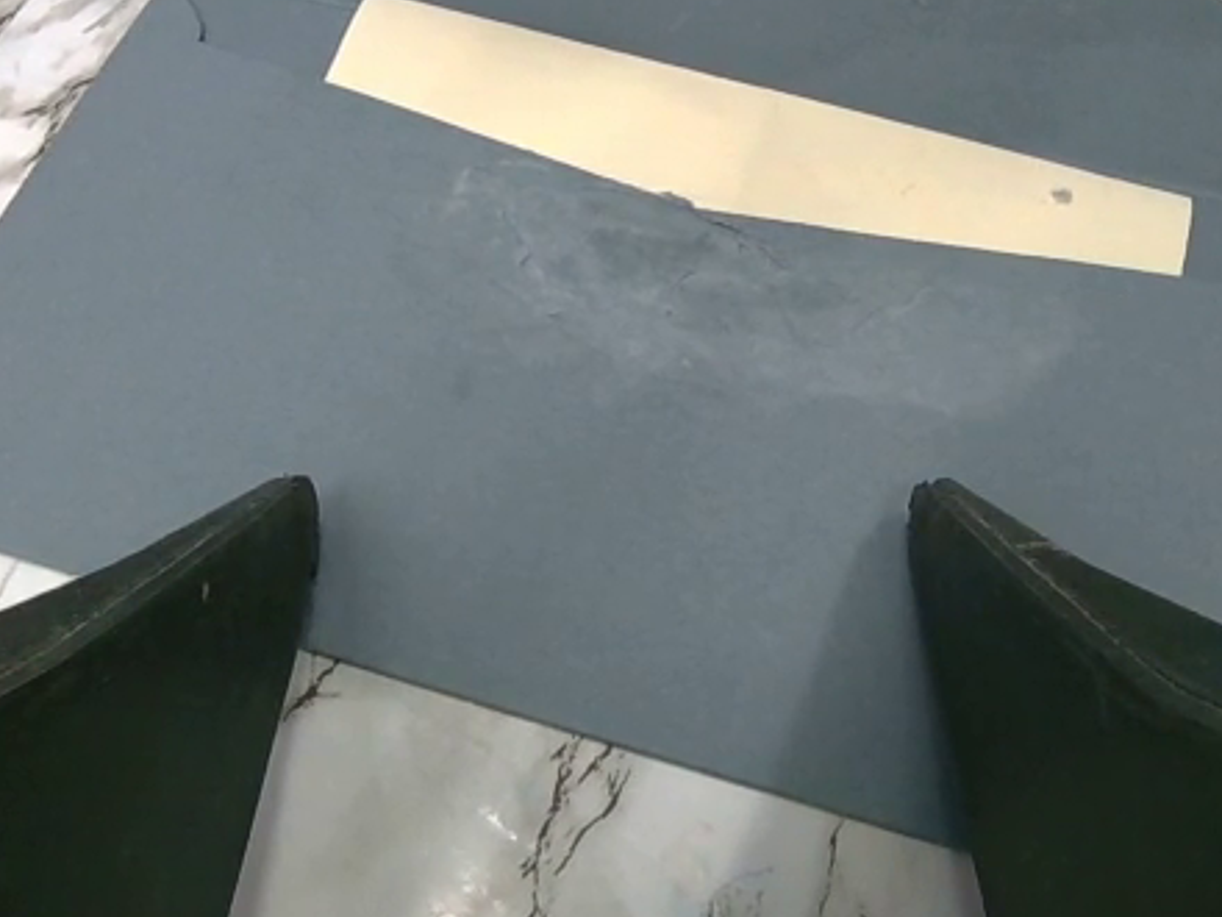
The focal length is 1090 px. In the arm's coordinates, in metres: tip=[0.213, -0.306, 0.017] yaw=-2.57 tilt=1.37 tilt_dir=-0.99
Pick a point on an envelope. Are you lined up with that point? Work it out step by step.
Envelope: at (615, 426)
Where the gripper would land if it went straight down: (612, 516)
Offset right in the picture ≈ -0.001 m
Offset up in the picture ≈ 0.014 m
Picture right, in the arm's axes = (cos(yaw), sin(yaw)) = (cos(-2.57), sin(-2.57)) = (-0.841, -0.541)
Picture up, in the arm's axes = (-sin(yaw), cos(yaw)) = (0.541, -0.841)
Move = offset right * picture right + offset up * picture up = -0.001 * (-0.841, -0.541) + 0.014 * (0.541, -0.841) = (0.008, -0.011) m
Target = tip + move = (0.213, -0.306) + (0.008, -0.011) = (0.221, -0.317) m
Length of the move = sqrt(0.008^2 + (-0.011)^2) = 0.014 m
Lined up (within 0.02 m)? 0.014 < 0.02, so yes
